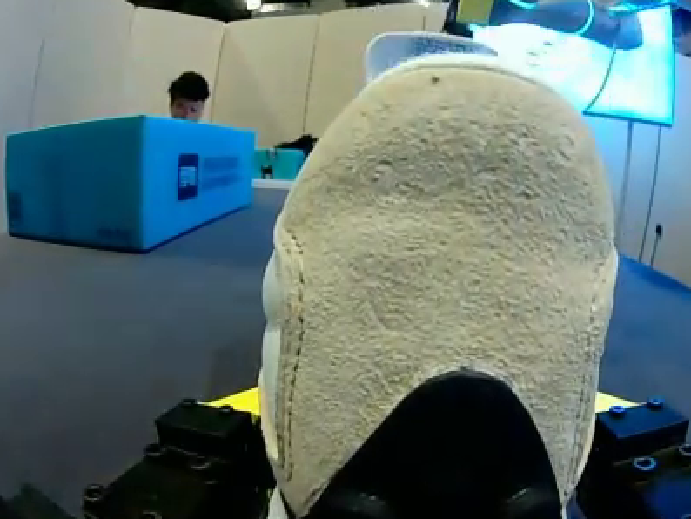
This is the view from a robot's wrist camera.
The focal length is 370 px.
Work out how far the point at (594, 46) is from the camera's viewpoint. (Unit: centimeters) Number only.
116.1

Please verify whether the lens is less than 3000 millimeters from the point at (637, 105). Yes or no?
Yes.

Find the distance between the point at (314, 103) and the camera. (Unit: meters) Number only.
2.376

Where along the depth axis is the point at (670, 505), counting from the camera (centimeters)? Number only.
3.5

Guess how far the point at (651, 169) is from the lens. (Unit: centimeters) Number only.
170.7

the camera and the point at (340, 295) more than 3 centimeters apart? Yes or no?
Yes.

